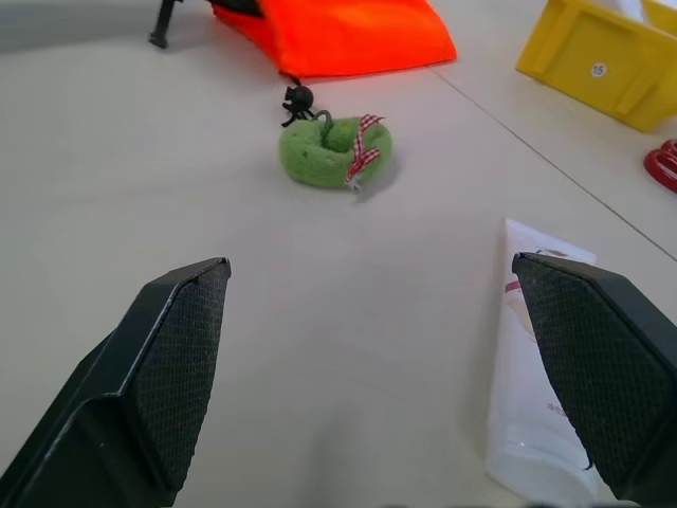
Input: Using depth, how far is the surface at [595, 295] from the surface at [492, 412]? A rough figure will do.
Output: 12 centimeters
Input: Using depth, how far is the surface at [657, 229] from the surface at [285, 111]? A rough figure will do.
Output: 27 centimeters
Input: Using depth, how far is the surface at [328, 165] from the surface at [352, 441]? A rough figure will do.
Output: 15 centimeters
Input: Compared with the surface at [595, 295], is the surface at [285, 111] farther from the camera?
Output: yes
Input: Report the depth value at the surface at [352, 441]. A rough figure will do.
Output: 15 centimeters
